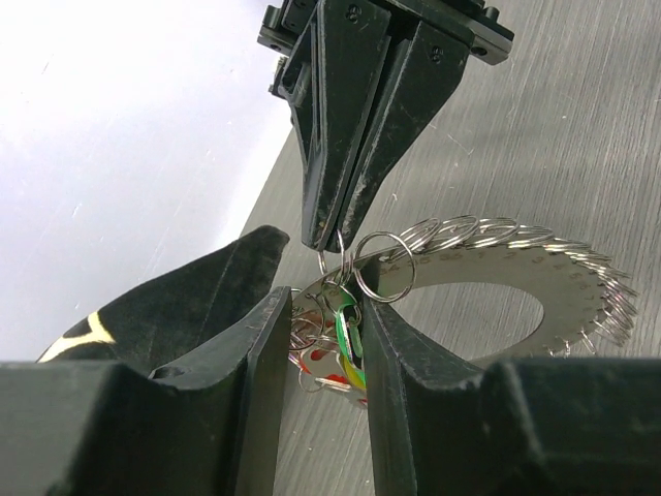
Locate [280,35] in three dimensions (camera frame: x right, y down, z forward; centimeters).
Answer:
(-2.4, -10.1, 19.0)

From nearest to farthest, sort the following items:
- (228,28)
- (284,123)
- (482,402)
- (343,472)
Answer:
(482,402), (343,472), (228,28), (284,123)

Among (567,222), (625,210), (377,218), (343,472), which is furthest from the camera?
(377,218)

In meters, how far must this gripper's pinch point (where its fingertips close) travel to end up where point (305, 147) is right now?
0.060

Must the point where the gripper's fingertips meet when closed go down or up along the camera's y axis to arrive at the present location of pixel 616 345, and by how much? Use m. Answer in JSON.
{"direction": "down", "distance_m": 0.038}

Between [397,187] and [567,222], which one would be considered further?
[397,187]

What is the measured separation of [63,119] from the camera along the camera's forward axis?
516 millimetres

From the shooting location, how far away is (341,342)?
0.489ft

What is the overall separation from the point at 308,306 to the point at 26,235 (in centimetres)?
51.0

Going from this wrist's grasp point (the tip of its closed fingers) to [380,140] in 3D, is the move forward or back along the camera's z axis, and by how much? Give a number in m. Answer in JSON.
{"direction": "back", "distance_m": 0.021}

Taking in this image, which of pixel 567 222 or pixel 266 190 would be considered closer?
pixel 567 222

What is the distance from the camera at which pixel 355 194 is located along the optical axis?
0.129 meters

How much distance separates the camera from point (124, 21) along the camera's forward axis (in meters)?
0.553

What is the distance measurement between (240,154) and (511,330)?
0.529 m

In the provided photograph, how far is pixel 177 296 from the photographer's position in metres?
0.338

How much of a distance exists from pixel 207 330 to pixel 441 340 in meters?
0.190

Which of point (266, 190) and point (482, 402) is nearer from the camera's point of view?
point (482, 402)

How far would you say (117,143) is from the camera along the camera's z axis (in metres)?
0.558

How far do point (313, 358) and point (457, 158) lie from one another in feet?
0.967

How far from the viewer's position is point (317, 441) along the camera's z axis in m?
0.357

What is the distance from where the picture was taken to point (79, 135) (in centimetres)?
52.8

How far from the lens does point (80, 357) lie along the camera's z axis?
0.316 m

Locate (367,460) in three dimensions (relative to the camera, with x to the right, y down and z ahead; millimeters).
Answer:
(29, 165, 316)

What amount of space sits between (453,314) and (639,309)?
0.120 meters

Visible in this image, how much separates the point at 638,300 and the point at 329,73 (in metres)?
0.231

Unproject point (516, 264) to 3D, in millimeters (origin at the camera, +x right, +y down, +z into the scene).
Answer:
(70, 5, 152)

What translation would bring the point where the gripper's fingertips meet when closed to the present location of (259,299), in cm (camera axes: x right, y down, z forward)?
(-5.8, 2.5, 19.6)
